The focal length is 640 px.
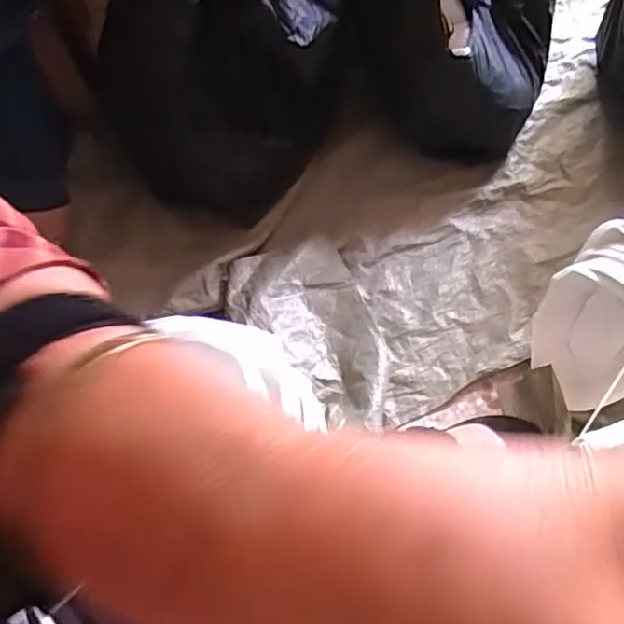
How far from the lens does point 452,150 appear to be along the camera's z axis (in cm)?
114.0

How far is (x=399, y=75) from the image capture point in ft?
3.343

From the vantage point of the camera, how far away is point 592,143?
3.836ft

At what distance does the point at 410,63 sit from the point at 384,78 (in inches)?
1.82

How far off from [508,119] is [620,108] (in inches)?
10.59

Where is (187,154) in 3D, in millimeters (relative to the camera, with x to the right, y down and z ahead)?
(-200, -255, 1081)

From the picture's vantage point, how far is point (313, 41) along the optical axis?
0.934 metres

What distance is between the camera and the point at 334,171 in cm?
116.6

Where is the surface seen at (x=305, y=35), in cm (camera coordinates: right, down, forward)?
(-0.6, -38.1, 91.1)

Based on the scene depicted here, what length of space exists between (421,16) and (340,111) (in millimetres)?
188

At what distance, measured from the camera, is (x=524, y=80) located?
1.080 m

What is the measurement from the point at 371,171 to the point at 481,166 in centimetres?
19.9

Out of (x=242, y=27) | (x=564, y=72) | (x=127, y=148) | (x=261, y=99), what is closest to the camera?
(x=242, y=27)

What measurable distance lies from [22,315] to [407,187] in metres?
1.047

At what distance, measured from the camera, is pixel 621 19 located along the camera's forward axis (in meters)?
1.116

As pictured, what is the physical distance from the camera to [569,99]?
1.239m

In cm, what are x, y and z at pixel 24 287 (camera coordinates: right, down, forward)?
(-7.2, -0.6, 16.9)

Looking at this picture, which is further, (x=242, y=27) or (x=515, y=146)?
(x=515, y=146)

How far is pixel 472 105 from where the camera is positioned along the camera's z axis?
1069 mm

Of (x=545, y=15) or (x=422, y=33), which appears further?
(x=545, y=15)

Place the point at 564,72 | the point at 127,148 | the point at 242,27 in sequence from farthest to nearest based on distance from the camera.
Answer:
1. the point at 564,72
2. the point at 127,148
3. the point at 242,27

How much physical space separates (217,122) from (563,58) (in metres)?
0.754

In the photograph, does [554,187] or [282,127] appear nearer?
[282,127]
